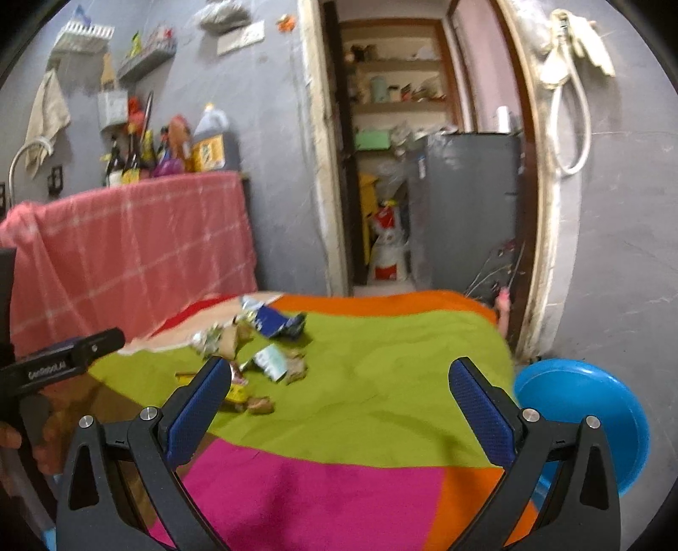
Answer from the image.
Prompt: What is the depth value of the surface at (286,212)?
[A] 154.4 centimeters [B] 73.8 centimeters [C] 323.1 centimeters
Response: B

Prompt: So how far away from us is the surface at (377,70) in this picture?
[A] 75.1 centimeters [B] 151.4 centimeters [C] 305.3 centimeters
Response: B

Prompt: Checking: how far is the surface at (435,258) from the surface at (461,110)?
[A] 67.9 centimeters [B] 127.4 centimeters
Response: B

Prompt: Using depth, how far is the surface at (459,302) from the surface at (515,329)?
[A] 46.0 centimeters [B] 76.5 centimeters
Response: B

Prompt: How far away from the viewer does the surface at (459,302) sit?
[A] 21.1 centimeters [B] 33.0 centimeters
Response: B

